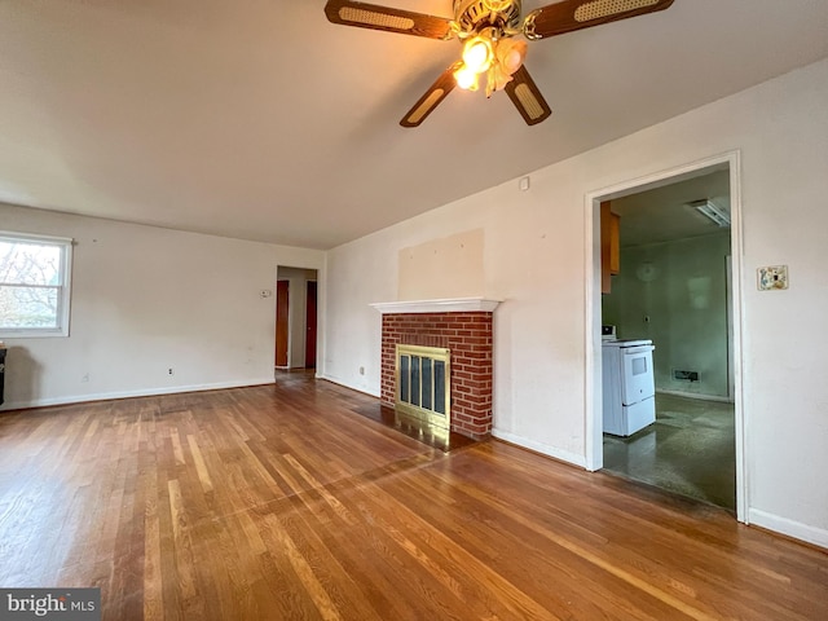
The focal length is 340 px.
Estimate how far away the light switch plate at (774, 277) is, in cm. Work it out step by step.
Edge pixels: (757, 277), (788, 277)
True size ≈ 16.9 cm
Apparent size = 788 - 757 = 31 px
Depth = focal length * true size / apparent size = 340 * 16.9 / 31 = 185.4 cm
